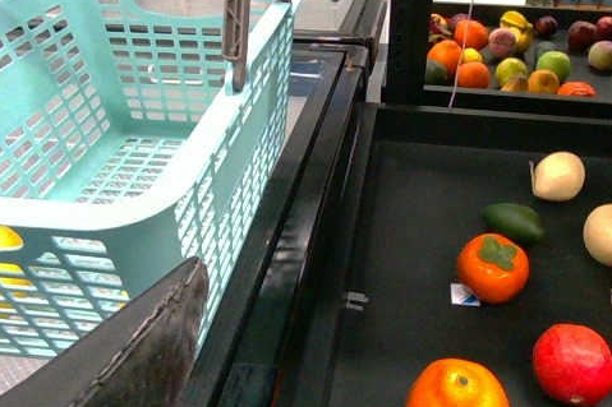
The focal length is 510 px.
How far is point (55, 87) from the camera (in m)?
0.51
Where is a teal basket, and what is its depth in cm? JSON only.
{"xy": [114, 156], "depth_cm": 57.4}
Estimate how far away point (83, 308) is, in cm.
29.9
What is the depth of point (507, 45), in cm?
137.4
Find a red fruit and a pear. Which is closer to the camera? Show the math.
Red fruit: pixel (574, 364), depth ≈ 49.8 cm
Pear: pixel (557, 179), depth ≈ 79.6 cm
Comparison: 49.8 < 79.6
Closer to the camera: red fruit
